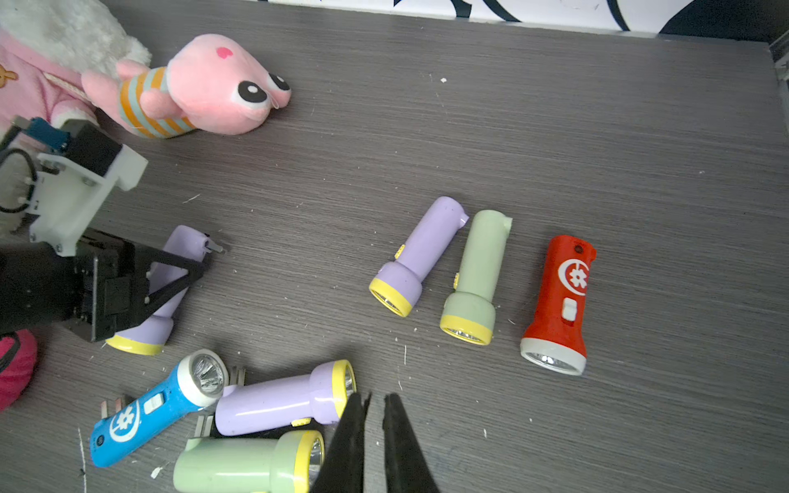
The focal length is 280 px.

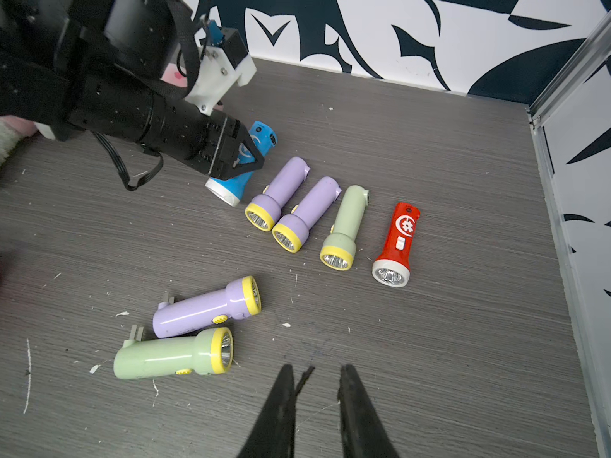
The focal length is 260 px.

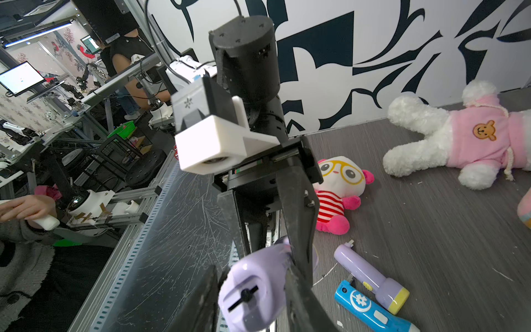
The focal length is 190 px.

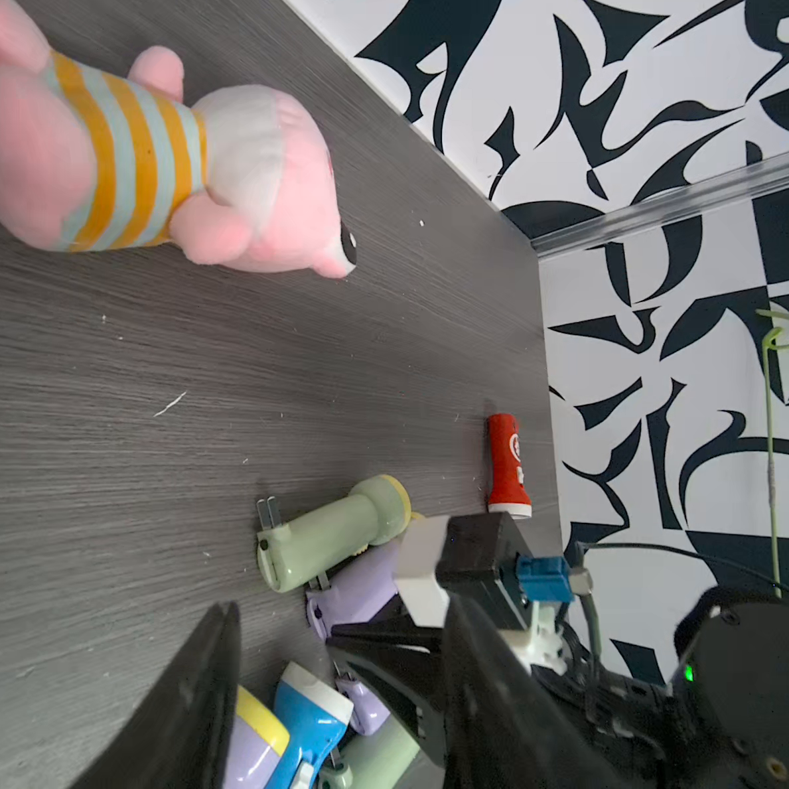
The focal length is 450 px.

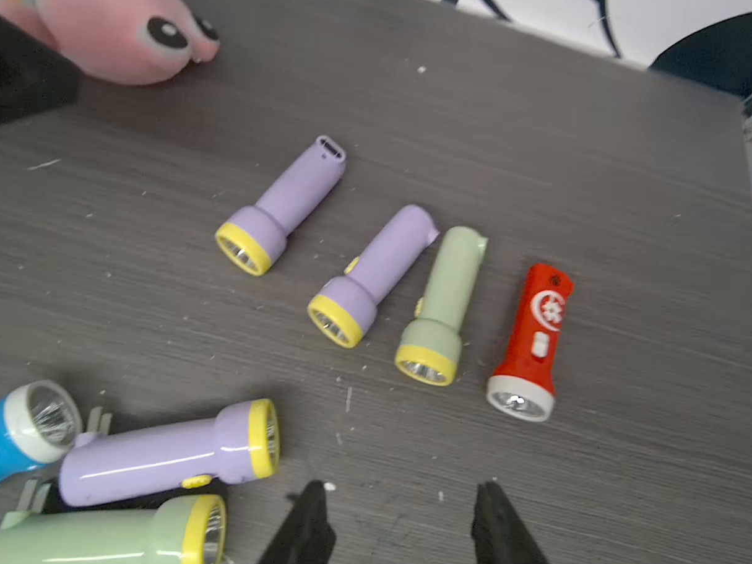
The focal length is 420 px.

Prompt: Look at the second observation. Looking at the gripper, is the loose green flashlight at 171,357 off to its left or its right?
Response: left

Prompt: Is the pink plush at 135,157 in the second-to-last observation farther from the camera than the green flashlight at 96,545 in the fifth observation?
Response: Nope.

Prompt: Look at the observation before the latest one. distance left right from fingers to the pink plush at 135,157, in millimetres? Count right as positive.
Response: -84

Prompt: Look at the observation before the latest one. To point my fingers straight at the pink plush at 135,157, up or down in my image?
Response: up

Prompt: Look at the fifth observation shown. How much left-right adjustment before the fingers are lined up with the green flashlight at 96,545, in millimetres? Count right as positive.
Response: -177

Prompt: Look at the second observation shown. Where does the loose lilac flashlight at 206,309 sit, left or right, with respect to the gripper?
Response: left

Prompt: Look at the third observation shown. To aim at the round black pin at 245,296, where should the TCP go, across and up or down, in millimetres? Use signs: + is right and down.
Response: [-6, 20]

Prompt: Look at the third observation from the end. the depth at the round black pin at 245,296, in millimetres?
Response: 106

